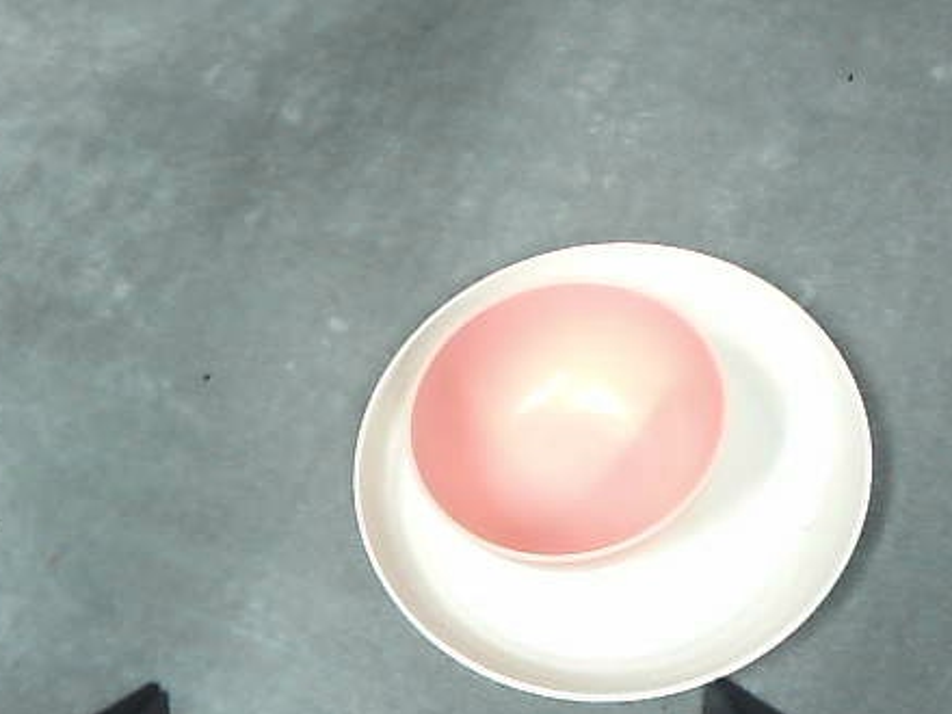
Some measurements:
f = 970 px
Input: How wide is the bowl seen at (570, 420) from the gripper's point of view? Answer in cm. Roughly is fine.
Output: 12 cm
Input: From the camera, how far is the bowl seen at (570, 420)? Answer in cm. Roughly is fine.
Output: 43 cm
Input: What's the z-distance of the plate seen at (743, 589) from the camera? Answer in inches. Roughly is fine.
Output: 15 in
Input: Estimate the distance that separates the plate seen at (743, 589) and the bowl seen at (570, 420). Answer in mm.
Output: 104 mm
